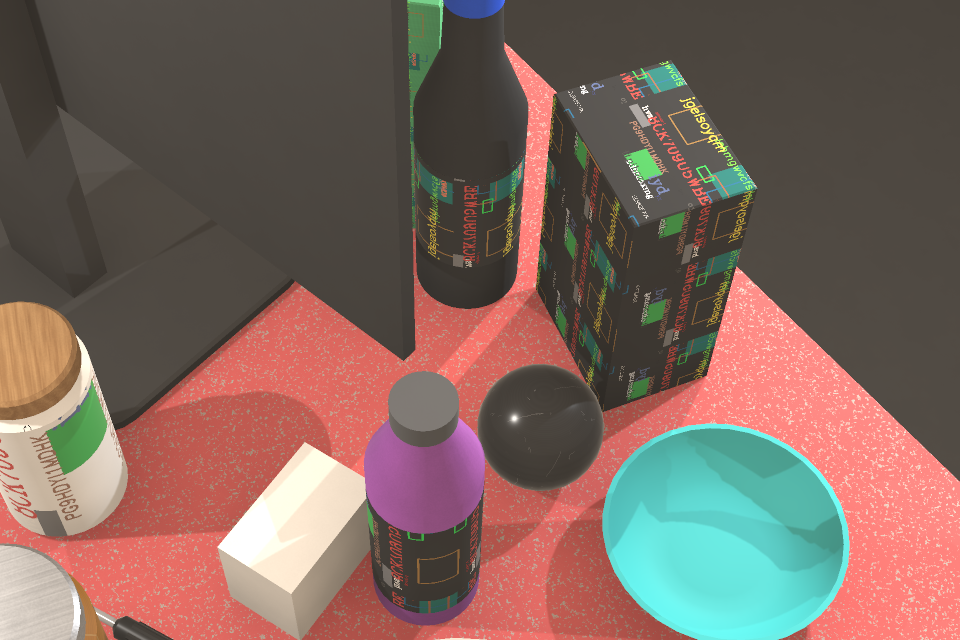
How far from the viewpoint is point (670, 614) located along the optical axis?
740 mm

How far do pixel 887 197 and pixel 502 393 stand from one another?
1.474 m

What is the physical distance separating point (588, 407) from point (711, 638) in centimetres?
13.0

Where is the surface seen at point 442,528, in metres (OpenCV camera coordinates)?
(-0.017, 0.094, 0.665)

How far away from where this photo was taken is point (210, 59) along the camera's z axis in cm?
60.4

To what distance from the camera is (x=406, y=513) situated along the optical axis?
65.3cm

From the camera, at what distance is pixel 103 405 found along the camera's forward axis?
731mm

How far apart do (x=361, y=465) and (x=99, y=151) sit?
0.898ft

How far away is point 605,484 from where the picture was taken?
799 millimetres

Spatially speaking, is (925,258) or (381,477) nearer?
(381,477)

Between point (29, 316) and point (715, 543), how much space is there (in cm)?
36.4

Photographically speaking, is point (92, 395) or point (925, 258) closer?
point (92, 395)

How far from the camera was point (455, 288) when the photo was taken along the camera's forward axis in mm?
848

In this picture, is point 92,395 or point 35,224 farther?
point 35,224

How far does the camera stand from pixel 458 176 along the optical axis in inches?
30.24

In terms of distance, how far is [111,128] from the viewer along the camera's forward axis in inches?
28.39

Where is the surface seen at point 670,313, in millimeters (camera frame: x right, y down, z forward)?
(99, -3, 767)

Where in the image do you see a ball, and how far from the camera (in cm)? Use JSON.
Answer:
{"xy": [540, 427], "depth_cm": 74.6}

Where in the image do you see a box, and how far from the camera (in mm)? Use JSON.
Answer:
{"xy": [639, 231], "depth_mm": 694}
